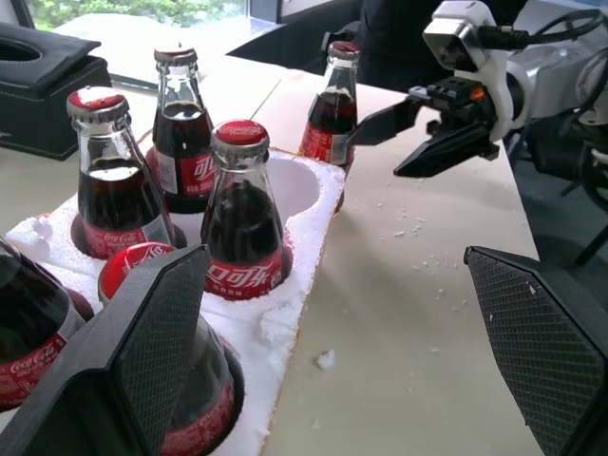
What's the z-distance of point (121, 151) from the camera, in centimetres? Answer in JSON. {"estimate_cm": 19.9}
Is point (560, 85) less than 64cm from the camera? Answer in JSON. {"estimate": true}
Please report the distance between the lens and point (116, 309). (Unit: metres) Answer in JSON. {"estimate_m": 0.066}
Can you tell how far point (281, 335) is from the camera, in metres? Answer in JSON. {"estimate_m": 0.195}
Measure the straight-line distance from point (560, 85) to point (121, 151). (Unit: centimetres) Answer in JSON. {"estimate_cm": 34.0}
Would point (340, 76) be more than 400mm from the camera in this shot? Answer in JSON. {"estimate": false}
